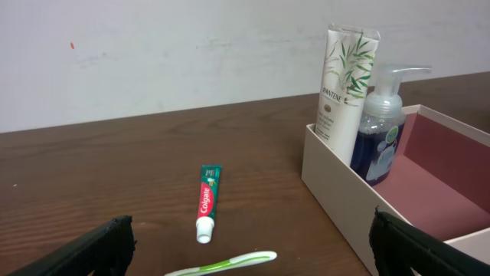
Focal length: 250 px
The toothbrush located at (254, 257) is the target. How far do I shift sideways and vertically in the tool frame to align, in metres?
right by 0.01, then down by 0.15
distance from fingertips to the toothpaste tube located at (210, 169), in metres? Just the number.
0.30
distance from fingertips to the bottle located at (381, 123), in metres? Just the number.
0.27
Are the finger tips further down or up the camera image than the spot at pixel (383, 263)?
up
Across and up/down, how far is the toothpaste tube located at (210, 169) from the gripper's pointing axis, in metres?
left by 0.06, then down by 0.14
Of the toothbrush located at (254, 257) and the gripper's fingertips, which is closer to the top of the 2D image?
the gripper's fingertips
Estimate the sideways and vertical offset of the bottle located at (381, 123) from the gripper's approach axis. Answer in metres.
right by 0.16, then down by 0.04
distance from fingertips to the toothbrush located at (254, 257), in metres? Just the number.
0.19
